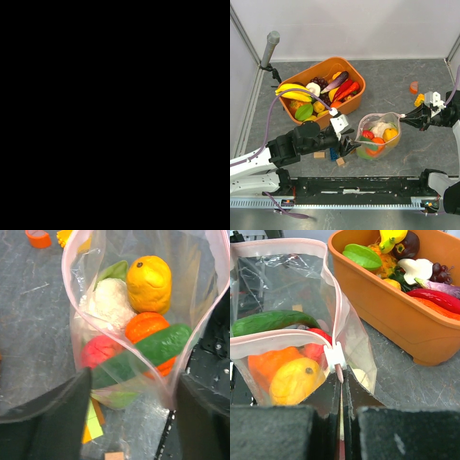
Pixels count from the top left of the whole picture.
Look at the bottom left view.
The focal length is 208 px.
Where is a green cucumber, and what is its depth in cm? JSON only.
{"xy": [159, 347], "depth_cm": 17.6}
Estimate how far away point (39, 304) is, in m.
0.475
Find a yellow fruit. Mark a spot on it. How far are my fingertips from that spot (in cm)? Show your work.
Where the fingertips would meet: at (130, 371), depth ≈ 14.9 cm
Yellow fruit: at (148, 278), depth ≈ 21.9 cm
Ahead = object depth − fingertip depth = 21.9 − 14.9 = 7.0 cm
Right of the fingertips ≈ 1.8 cm
Down from the fingertips ≈ -9.0 cm
Straight-line distance = √(ahead² + right² + down²) = √(7.0² + 1.8² + (-9.0)²) = 11.5 cm
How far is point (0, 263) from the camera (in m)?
0.523
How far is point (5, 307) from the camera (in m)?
0.468
